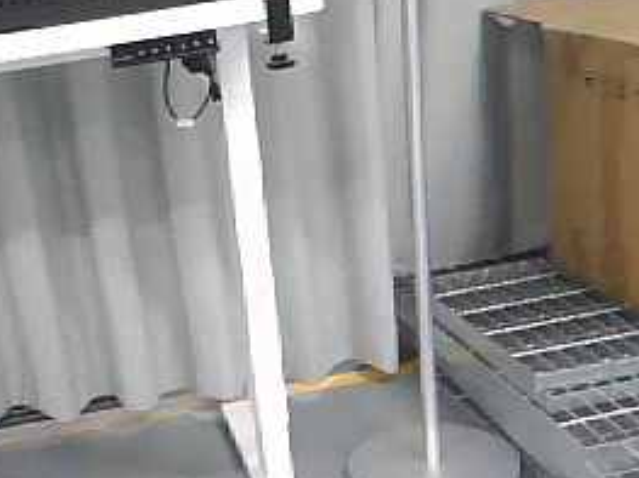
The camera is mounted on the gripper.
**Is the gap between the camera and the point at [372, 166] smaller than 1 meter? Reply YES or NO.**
NO

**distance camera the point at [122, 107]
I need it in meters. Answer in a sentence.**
It's 2.13 meters away.

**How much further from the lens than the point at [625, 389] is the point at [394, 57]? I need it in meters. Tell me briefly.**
By about 0.37 meters.

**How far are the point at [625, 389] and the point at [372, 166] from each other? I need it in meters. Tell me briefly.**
Around 0.61 meters, point to point.

